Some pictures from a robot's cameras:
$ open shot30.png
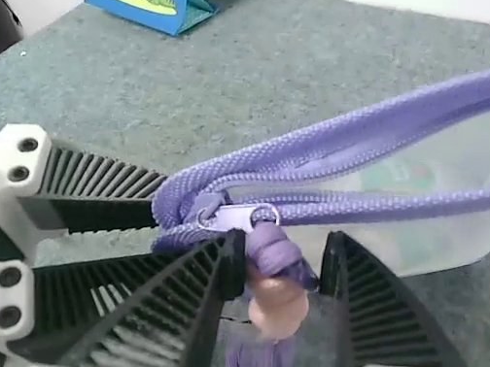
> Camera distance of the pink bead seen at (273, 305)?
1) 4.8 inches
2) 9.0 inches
1) 4.8 inches
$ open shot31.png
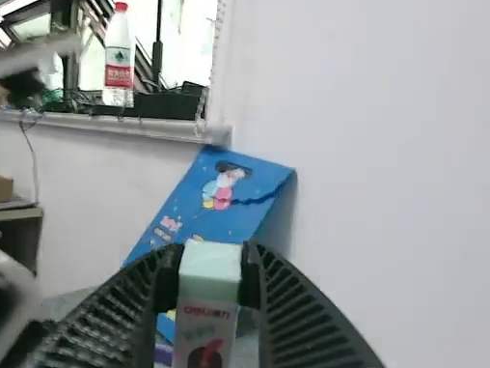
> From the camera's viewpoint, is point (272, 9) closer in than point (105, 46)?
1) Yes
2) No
1) Yes
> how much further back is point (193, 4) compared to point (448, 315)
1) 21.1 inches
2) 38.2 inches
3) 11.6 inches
1) 21.1 inches
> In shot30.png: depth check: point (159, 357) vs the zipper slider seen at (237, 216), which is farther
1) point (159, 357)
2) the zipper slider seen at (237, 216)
2) the zipper slider seen at (237, 216)
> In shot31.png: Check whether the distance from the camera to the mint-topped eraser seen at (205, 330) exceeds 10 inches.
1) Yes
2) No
2) No
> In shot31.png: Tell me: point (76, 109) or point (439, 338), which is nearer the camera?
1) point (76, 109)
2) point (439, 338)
2) point (439, 338)
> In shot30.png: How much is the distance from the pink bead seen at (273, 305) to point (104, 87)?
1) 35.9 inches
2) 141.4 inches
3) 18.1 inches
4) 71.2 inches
3) 18.1 inches
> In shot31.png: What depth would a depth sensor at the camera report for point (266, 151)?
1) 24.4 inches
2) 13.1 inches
1) 24.4 inches
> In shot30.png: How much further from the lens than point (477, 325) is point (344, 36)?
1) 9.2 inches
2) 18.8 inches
1) 9.2 inches
